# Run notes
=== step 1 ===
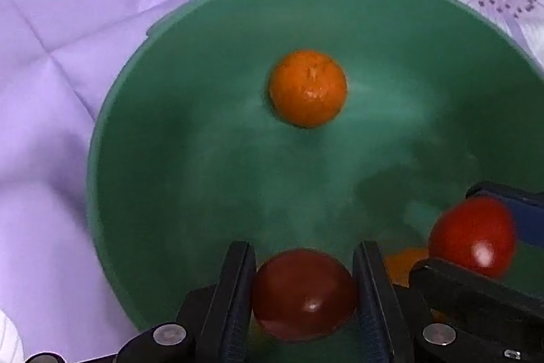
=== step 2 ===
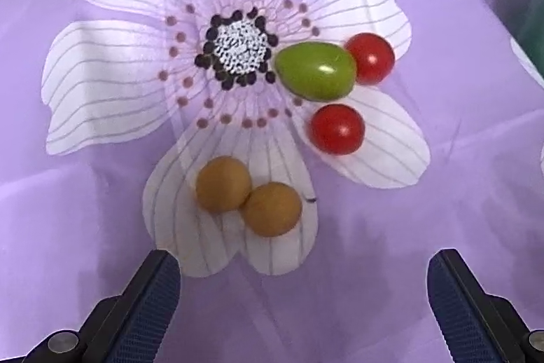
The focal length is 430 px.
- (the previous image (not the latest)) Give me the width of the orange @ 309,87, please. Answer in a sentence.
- The orange @ 309,87 is approximately 44 mm in width.
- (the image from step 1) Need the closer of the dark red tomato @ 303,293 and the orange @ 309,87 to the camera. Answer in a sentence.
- Of the dark red tomato @ 303,293 and the orange @ 309,87, the camera is closer to the dark red tomato.
